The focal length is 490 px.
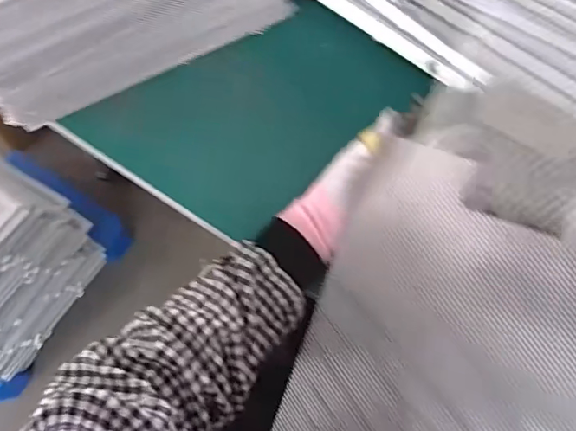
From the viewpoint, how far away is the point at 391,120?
1.453ft

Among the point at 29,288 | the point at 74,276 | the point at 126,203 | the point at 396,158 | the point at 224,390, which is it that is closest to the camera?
the point at 224,390

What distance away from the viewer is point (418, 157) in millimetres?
444

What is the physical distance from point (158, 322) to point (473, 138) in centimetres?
32.5

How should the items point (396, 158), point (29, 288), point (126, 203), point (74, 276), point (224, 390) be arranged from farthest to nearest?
point (126, 203) → point (74, 276) → point (29, 288) → point (396, 158) → point (224, 390)

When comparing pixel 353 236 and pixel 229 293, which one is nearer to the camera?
pixel 229 293

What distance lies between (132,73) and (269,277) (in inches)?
11.29

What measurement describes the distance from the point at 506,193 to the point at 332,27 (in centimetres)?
27.4

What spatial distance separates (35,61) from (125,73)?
0.354ft

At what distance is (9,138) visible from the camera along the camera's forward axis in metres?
1.289

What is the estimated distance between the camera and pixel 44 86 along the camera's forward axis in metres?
0.466

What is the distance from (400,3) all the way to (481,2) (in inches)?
3.14

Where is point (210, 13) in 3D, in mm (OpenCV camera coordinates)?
(-84, -224, 508)

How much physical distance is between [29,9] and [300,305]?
0.347 meters

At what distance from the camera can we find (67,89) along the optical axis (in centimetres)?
48.8

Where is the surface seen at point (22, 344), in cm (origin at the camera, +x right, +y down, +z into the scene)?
(-46.3, 22.4, 83.5)

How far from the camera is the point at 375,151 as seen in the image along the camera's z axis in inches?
17.47

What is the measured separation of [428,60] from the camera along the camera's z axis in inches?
21.81

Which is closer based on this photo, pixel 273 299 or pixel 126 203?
pixel 273 299

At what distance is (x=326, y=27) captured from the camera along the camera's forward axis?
58.5cm

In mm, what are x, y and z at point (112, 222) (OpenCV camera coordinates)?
(-445, 19, 1199)

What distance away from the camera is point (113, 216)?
120.0cm

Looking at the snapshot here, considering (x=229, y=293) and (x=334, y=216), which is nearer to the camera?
(x=229, y=293)
